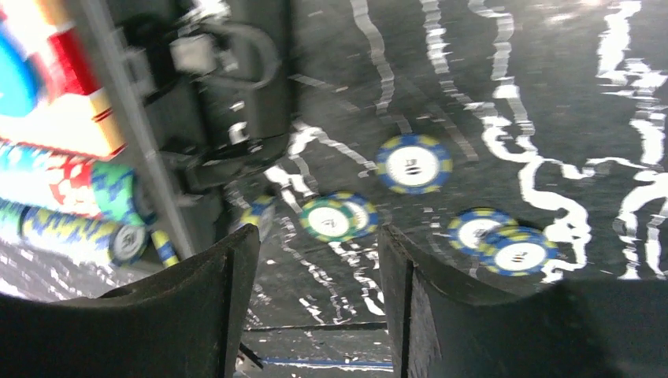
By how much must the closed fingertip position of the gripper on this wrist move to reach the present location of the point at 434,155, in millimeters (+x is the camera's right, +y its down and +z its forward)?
(62, -38, 36)

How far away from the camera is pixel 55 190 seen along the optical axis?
0.612 feet

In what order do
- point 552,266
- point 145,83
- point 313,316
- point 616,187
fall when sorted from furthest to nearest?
point 313,316 > point 552,266 > point 616,187 > point 145,83

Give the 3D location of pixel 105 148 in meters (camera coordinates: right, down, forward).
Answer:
(-0.111, -0.021, 0.164)

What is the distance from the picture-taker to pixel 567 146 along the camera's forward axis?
0.17 metres

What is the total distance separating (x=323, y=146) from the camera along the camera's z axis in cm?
20.4

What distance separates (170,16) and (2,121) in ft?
0.33

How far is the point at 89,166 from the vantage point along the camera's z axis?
183 millimetres

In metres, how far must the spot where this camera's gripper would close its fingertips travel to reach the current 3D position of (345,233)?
0.09

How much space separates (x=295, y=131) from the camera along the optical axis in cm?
20.2

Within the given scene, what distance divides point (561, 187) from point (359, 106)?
116 mm

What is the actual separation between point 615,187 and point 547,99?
6.3 cm

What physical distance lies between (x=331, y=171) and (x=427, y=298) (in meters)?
0.15

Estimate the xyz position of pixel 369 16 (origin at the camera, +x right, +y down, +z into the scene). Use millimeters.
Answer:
(15, -79, 152)

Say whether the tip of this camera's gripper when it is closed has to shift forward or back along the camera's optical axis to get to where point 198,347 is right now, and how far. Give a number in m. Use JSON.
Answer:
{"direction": "back", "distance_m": 0.067}

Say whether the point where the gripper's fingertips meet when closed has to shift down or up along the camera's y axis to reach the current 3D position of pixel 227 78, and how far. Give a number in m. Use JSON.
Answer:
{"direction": "up", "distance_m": 0.072}

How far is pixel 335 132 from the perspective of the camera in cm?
19.5

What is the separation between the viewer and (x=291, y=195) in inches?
9.31

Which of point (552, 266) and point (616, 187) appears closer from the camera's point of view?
point (616, 187)

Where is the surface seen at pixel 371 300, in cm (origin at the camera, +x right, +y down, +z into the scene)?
(3.1, 9.2, 29.2)

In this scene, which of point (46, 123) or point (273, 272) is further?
point (273, 272)

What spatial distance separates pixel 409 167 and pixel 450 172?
0.92 inches

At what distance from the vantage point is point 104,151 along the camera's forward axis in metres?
0.17

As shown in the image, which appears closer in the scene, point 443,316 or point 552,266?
point 443,316

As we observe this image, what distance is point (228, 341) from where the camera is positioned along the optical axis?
0.346 ft

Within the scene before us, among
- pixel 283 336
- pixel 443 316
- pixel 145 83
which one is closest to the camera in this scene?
pixel 443 316
